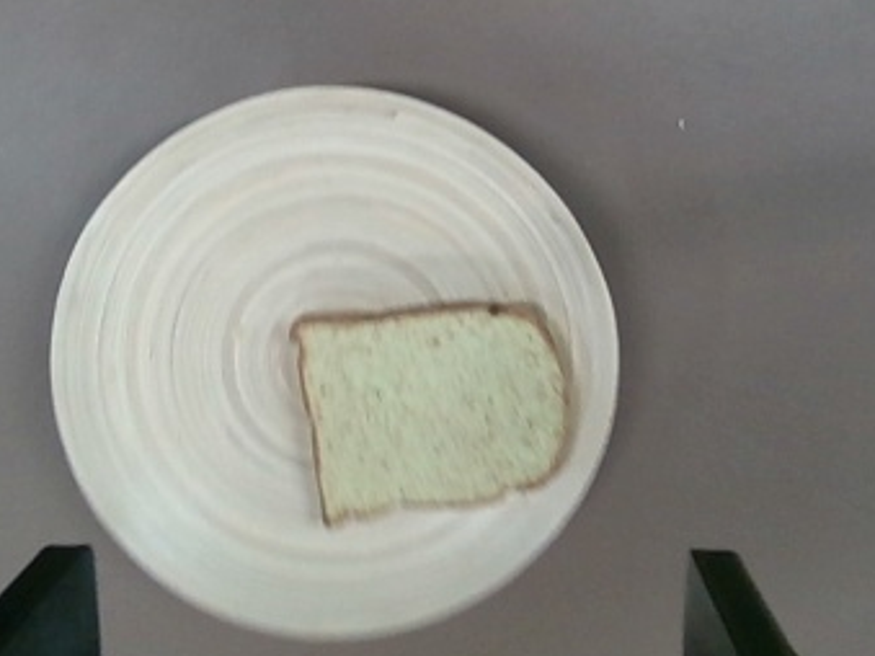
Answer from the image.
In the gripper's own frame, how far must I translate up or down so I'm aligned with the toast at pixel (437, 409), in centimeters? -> Down 7.0cm
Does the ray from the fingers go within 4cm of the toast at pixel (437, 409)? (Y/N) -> N
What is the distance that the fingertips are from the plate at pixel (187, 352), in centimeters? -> Approximately 41.9cm
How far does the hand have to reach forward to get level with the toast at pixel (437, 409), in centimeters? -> Approximately 38.1cm
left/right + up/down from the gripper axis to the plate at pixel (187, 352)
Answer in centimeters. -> Left 14.0cm, down 4.0cm
